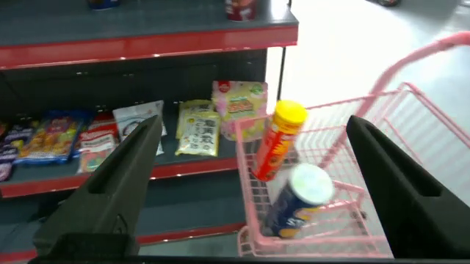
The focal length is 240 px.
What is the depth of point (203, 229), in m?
1.02
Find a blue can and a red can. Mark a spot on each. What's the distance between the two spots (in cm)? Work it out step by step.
Blue can: pixel (298, 202), depth ≈ 33.3 cm
Red can: pixel (277, 141), depth ≈ 48.7 cm
Difference across the image ≈ 8.0 cm
Depth difference = 48.7 − 33.3 = 15.4 cm
Total distance = √(difference across the image² + depth difference²) = √(8.0² + 15.4²) = 17.4 cm
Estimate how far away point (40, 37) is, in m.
0.46
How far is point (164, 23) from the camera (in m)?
0.49
